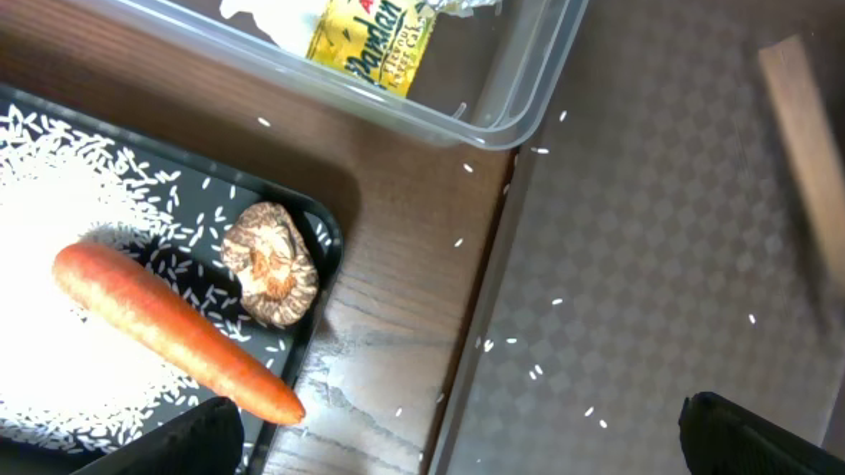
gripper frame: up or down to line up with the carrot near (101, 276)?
down

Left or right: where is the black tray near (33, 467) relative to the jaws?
left

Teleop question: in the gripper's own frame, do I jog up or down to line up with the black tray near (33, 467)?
down

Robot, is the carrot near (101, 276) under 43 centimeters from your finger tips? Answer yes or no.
yes

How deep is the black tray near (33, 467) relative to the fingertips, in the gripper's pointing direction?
3.7 inches

